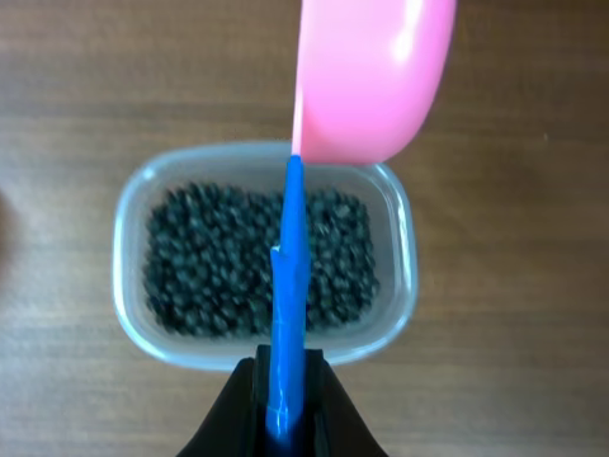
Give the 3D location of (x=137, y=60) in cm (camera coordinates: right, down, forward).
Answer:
(-12.9, -13.0, 31.0)

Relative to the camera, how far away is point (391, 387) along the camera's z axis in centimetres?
28.1

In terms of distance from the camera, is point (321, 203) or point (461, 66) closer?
point (321, 203)

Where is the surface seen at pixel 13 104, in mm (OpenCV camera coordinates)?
(-217, -92, 293)

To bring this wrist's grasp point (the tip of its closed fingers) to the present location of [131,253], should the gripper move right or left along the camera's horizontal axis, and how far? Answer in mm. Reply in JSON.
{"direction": "left", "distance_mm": 87}

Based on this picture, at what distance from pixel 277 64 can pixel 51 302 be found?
239 mm

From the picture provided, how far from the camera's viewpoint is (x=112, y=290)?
27.5cm

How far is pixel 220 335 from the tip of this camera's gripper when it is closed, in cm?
14.9

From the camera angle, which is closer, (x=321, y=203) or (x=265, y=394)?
(x=265, y=394)

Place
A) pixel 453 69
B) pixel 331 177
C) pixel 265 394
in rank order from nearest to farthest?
pixel 265 394
pixel 331 177
pixel 453 69

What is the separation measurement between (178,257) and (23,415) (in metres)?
0.151

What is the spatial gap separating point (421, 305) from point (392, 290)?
3.00 inches

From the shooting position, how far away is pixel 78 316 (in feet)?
0.884

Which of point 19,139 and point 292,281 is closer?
point 292,281

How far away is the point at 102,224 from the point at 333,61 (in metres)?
0.234

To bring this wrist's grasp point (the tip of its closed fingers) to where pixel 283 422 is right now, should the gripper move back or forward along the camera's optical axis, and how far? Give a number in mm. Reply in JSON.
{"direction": "back", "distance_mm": 24}

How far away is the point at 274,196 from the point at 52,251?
0.161m

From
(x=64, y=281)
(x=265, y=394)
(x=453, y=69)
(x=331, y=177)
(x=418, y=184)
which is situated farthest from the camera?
(x=453, y=69)

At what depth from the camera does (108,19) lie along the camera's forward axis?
12.39 inches

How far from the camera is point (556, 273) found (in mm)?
309

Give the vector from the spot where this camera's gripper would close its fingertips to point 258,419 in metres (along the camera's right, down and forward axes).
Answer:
(-0.004, 0.000, -0.022)

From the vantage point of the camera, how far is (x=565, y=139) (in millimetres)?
332

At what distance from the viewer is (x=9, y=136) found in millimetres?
289

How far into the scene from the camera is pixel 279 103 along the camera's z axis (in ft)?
1.033

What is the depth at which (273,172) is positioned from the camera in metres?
0.244

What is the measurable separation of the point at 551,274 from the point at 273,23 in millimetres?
287

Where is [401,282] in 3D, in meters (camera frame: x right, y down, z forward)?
(0.052, 0.029, 0.223)
